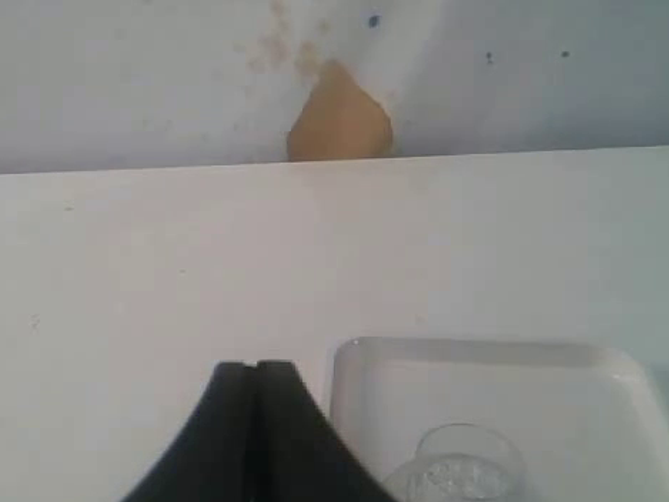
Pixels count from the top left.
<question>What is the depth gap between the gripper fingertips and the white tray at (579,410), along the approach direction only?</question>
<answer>About 22.1 centimetres, forward only.</answer>
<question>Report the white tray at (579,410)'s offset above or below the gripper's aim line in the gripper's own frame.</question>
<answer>You'd move 16.2 centimetres down.</answer>
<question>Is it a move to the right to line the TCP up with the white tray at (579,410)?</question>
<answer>yes</answer>
